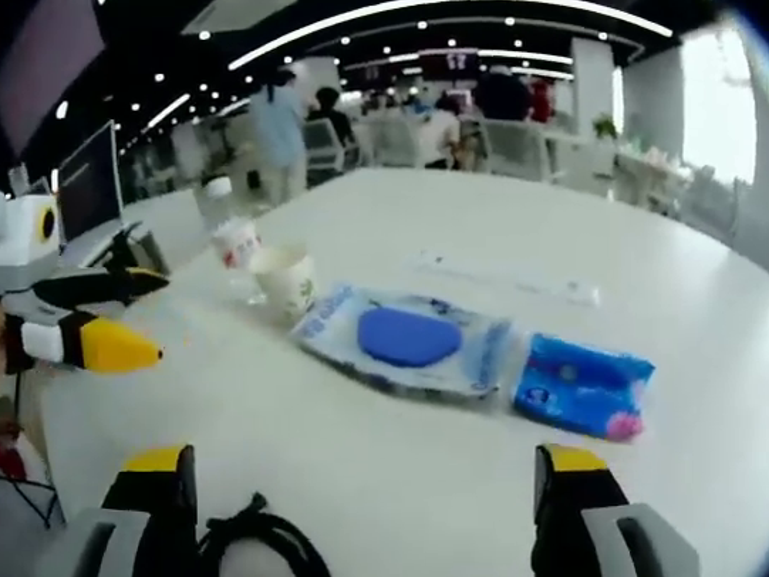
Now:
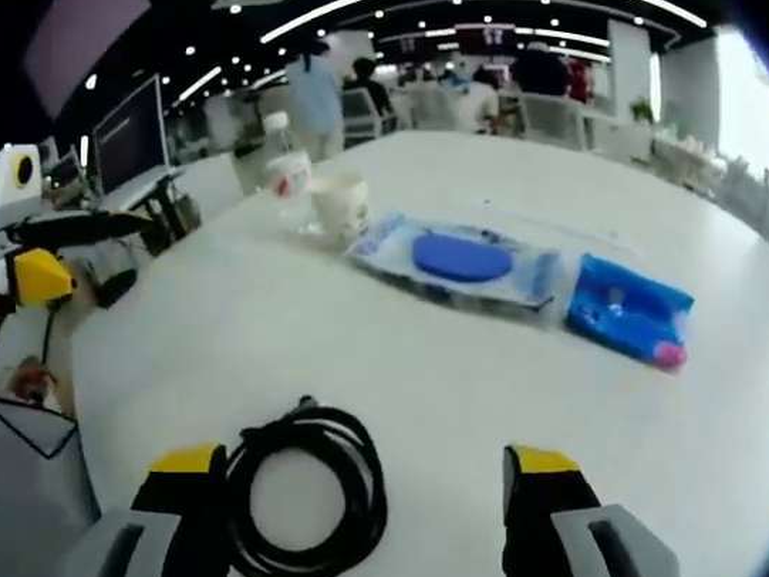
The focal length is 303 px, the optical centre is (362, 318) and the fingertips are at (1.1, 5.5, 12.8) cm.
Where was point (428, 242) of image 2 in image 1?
[374, 319]
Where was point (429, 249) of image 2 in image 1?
[375, 329]
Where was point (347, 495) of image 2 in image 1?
out of view
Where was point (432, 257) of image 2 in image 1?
[377, 340]
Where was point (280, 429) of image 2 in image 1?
[238, 522]
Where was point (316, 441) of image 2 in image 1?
[269, 533]
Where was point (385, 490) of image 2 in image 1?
out of view
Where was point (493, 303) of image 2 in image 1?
[438, 393]
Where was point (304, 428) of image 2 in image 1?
[257, 525]
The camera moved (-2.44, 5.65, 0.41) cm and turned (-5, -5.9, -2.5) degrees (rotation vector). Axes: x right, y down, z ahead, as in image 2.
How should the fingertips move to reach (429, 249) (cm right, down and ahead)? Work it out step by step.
Same point in image 1: (375, 329)
Lens distortion: small
Without the rotation = (375, 329) rotated by (5, 5.9, 2.5) degrees = (407, 304)
Shift in y = 304 - 249 = 55 px
Pixels from centre = 304 - 318 = -14 px
Depth = (focal length * move down - pixels from centre * move ahead) / shift = (303 * 5.65 - (-14) * 0.41) / 55 = (1711.95 - (-5.74)) / 55 = 1717.69 / 55 = 31.2 cm
Right of the camera: about 7.2 cm
Down from the camera: about -7.4 cm
Offset = (right, down, depth) - fingertips = (7.2, -7.4, 31.2) - (1.1, 5.5, 12.8) = (6.1, -12.9, 18.4) cm
Would closing now pinch that exact spot? no
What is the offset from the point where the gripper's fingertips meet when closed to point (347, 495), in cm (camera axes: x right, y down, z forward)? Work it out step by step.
Same point in image 1: out of view, so can't triangulate
Estimated depth: about 15.0 cm
Right of the camera: about -0.9 cm
Down from the camera: about 10.0 cm
Offset = (right, down, depth) - fingertips = (-0.9, 10.0, 15.0) - (1.1, 5.5, 12.8) = (-2.0, 4.5, 2.2) cm
Would closing now pinch that exact spot? no
